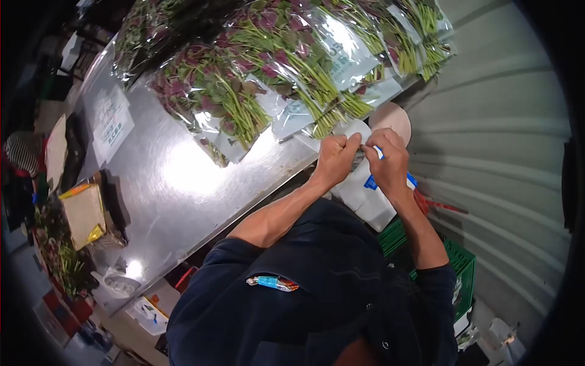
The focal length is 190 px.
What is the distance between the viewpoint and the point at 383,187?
30.1 cm

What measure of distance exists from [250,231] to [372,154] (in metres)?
0.26

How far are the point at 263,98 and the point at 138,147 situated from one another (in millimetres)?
487

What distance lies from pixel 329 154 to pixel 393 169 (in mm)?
111

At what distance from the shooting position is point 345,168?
301 millimetres

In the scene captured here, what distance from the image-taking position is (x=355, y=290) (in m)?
0.19

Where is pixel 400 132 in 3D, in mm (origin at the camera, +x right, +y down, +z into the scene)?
(621, -295, 878)

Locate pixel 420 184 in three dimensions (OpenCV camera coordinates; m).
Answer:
(1.087, -0.010, 1.281)

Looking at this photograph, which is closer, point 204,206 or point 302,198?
point 302,198

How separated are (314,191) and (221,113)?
0.33 meters

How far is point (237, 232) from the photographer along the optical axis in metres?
0.33

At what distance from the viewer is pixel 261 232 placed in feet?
1.05

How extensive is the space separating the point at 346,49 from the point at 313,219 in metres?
0.43

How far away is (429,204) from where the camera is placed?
1.16 m

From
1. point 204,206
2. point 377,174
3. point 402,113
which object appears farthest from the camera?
point 402,113

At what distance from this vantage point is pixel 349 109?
479mm

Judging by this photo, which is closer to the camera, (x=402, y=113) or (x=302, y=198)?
(x=302, y=198)

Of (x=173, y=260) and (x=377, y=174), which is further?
(x=173, y=260)

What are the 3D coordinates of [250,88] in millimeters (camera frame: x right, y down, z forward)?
(-100, -262, 455)

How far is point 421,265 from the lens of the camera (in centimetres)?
28.2

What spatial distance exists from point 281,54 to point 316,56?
85 mm

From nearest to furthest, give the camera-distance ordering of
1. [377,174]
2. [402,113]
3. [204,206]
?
[377,174], [204,206], [402,113]

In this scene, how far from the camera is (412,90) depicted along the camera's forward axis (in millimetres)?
720
